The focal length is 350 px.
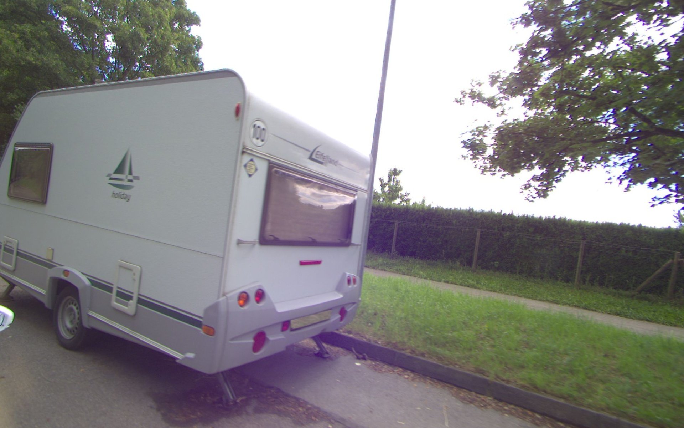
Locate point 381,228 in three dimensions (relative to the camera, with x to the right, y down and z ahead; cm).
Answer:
(163, 22, 1528)

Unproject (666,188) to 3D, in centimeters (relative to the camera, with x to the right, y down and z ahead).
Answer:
(423, -45, 461)

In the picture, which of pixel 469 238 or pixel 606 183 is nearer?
pixel 606 183

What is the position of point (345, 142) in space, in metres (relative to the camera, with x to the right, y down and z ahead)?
(0.01, -0.79, 3.59)

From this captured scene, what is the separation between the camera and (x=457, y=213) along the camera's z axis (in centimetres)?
1378

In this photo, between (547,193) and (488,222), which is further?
(488,222)

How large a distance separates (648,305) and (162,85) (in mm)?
13151

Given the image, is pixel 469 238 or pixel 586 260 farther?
pixel 469 238

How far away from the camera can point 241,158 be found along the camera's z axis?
2403mm

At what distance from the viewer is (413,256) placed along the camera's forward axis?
14623 millimetres

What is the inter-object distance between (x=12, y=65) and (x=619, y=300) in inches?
688

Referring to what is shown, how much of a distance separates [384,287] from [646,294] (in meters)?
9.40

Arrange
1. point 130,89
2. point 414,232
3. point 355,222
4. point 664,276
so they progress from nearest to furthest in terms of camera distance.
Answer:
1. point 130,89
2. point 355,222
3. point 664,276
4. point 414,232

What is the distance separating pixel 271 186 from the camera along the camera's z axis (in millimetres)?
2628

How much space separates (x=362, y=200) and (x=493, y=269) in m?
10.6

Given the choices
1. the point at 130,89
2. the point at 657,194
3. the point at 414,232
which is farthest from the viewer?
the point at 414,232

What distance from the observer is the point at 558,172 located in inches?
269

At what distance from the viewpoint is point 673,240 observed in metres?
10.8

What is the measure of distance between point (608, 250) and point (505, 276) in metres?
3.19

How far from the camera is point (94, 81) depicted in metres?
3.30

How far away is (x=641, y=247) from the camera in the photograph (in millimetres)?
11091

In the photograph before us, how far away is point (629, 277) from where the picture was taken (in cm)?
1119

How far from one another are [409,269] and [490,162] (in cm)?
778
